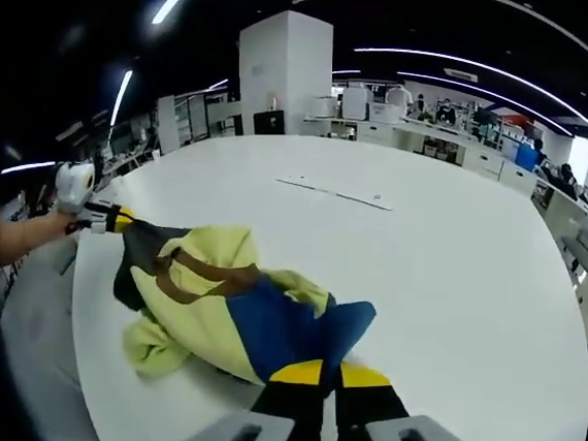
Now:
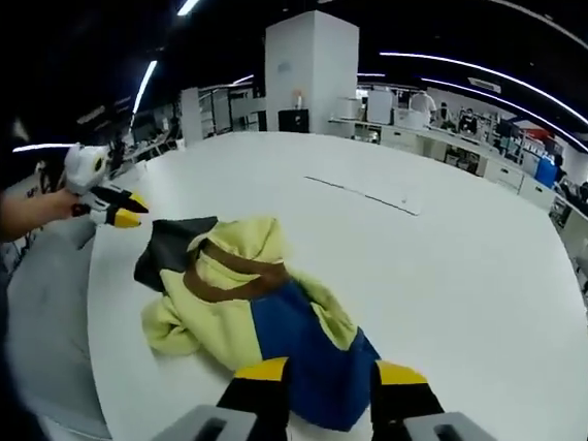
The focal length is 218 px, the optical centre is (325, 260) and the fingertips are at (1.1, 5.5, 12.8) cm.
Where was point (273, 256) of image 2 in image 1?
[246, 263]
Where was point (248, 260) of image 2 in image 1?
[221, 268]
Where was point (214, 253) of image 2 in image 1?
[187, 262]
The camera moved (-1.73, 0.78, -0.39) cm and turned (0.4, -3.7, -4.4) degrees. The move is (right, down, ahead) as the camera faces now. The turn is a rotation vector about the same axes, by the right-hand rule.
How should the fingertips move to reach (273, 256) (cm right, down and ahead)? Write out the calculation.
Same point in image 1: (246, 263)
Lens distortion: too large to triangulate
Depth by eye ≈ 27.4 cm
Right of the camera = (x - centre x) × depth / focal length = (273 - 325) × 27.4 / 218 = -6.5 cm
Down from the camera = (y - centre y) × depth / focal length = (256 - 260) × 27.4 / 218 = -0.5 cm
From the fingertips = (right, down, depth) - fingertips = (-6.5, -0.5, 27.4) - (1.1, 5.5, 12.8) = (-7.6, -6.0, 14.6) cm
Would closing now pinch that exact spot? no
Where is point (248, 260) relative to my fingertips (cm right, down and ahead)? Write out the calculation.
Same point in image 1: (221, 268)
Lens distortion: too large to triangulate
Depth by eye ≈ 21.9 cm
Right of the camera ≈ -8.2 cm
Down from the camera ≈ 0.0 cm
From the fingertips = (right, down, depth) - fingertips = (-8.2, 0.0, 21.9) - (1.1, 5.5, 12.8) = (-9.3, -5.5, 9.1) cm
Would closing now pinch that exact spot? no
